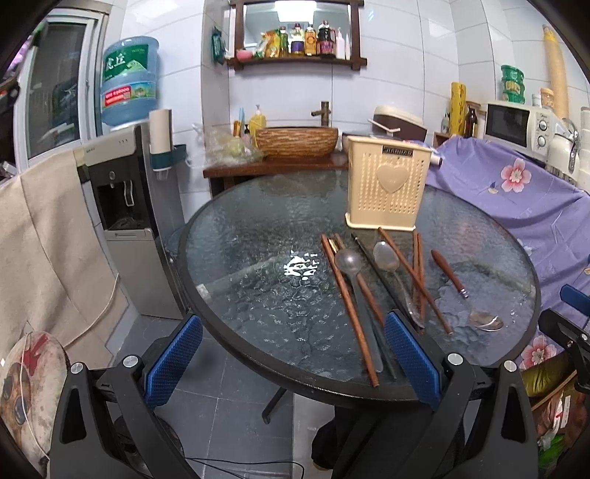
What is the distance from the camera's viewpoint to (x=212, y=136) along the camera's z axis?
0.852 m

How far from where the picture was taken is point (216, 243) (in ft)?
1.178

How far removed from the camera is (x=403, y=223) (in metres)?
0.381

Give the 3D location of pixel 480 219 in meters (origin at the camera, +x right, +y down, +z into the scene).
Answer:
(0.495, -0.076, 0.448)

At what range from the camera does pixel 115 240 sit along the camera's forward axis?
2.550ft

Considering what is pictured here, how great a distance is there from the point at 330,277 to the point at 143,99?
3.077ft

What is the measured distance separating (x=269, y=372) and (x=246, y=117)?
4.349 ft

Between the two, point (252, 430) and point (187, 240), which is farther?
point (252, 430)

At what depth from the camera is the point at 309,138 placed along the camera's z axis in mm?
834

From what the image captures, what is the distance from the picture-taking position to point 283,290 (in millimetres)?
263

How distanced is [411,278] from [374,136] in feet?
2.688

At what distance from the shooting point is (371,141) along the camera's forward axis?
0.306 metres

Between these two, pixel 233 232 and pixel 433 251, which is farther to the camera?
pixel 233 232

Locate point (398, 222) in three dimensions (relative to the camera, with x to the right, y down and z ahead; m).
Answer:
(0.188, -0.047, 0.381)

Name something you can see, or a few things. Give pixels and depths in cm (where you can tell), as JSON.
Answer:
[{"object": "beige cloth", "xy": [48, 235]}, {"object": "microwave", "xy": [516, 123]}, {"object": "purple flowered cloth", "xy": [516, 191]}, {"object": "cream perforated utensil holder", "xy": [387, 185], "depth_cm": 34.4}, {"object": "round glass table", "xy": [258, 279]}, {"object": "wooden-handled spoon", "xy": [451, 275], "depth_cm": 25.8}]

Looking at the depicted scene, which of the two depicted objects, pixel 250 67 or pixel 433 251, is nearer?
pixel 433 251

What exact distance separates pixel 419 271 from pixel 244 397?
31.57 inches

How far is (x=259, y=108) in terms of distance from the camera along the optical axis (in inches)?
42.34
